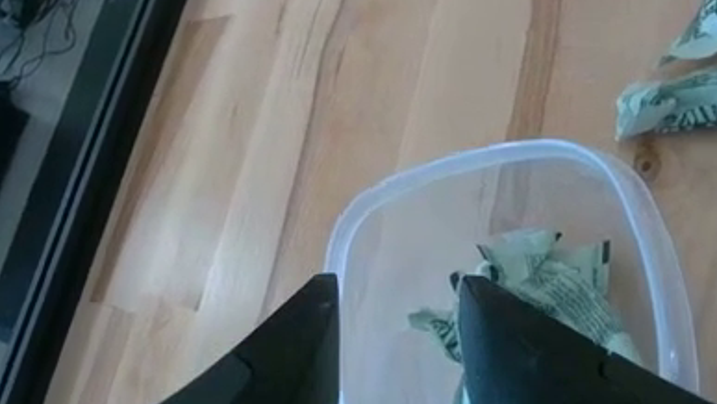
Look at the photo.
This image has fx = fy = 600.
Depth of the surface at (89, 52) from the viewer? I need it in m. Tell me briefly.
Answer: The surface at (89, 52) is at a depth of 2.263 m.
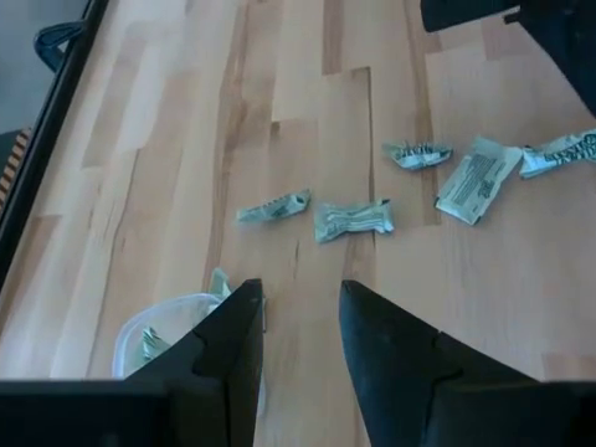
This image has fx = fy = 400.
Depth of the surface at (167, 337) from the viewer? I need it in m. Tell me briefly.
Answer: The surface at (167, 337) is at a depth of 0.294 m.
